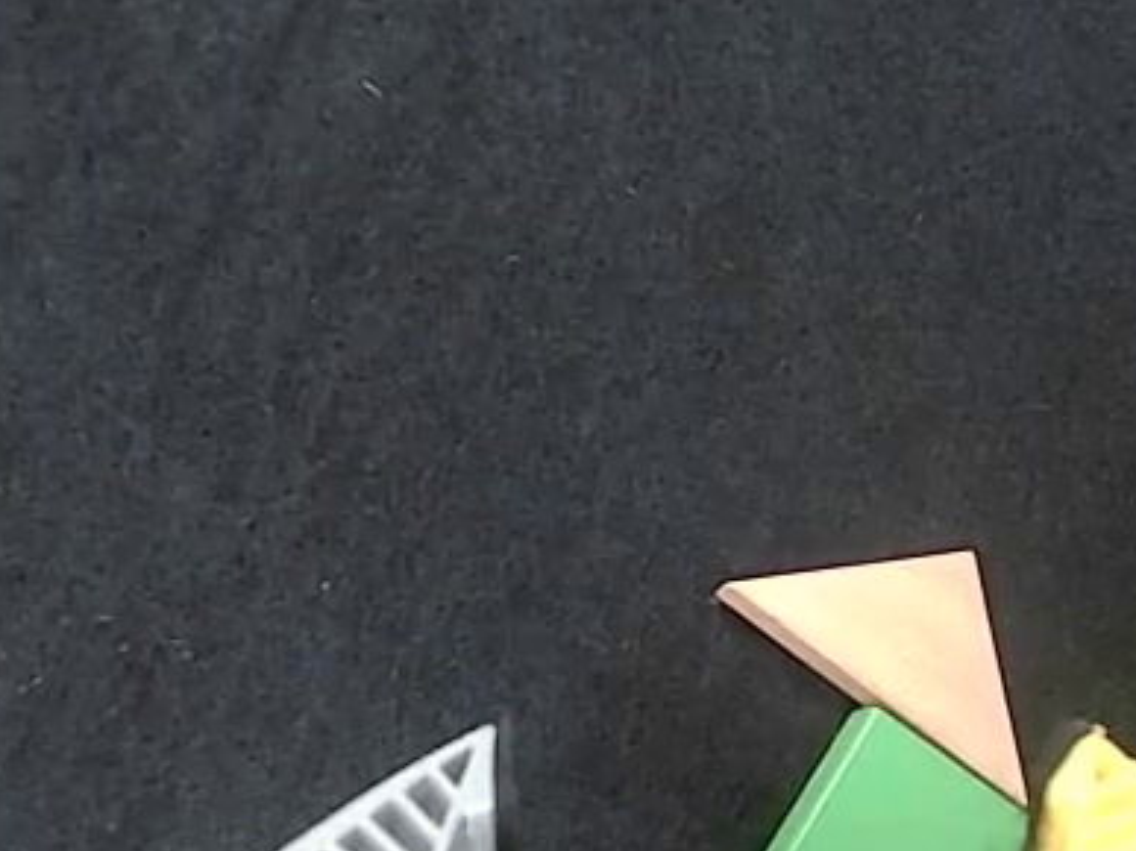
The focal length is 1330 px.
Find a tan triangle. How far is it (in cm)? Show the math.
Pixel: (899, 632)
Endpoints: (866, 702), (960, 552)
Size in pixels = √((960 − 866)² + (702 − 552)²) = 177 px
Physical size ≈ 2.5 cm
Depth = focal length × physical size / size in pixels = 1330 × 2.5 / 177 = 18.8 cm
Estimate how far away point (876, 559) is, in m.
0.182
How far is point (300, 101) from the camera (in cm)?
18.1
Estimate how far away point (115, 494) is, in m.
0.169
